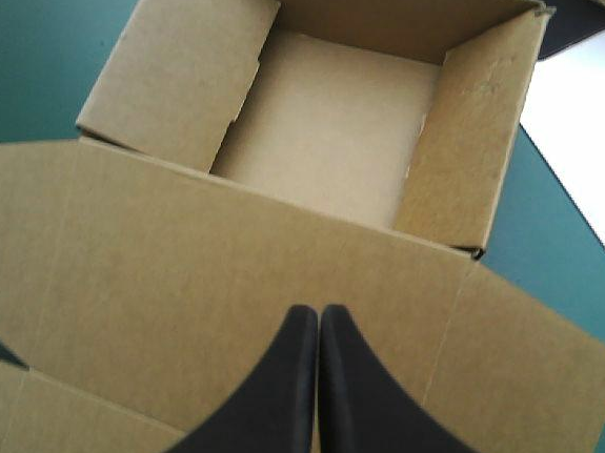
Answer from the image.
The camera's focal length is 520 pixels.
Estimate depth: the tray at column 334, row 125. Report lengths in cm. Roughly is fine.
45 centimeters

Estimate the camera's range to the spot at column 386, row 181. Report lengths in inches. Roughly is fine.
17 inches

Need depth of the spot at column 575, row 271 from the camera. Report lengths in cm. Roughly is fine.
40 centimeters

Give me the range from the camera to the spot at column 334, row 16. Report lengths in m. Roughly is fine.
0.43 meters

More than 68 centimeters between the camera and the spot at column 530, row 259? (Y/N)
N

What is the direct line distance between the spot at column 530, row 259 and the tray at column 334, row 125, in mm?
194 millimeters

